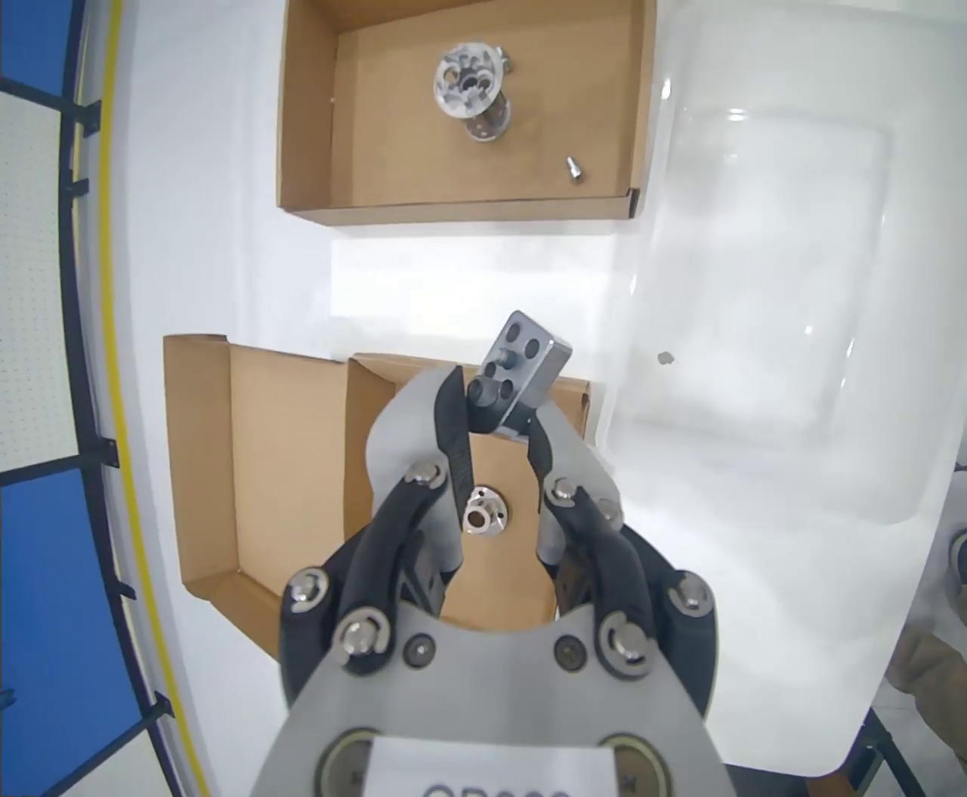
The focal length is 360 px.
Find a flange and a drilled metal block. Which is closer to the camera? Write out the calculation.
Flange: pixel (481, 520), depth ~ 37.6 cm
Drilled metal block: pixel (517, 372), depth ~ 12.6 cm
Compare the depths: 12.6 < 37.6
Closer: drilled metal block
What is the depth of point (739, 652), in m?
0.322
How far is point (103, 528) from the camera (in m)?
1.416
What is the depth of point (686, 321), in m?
0.299
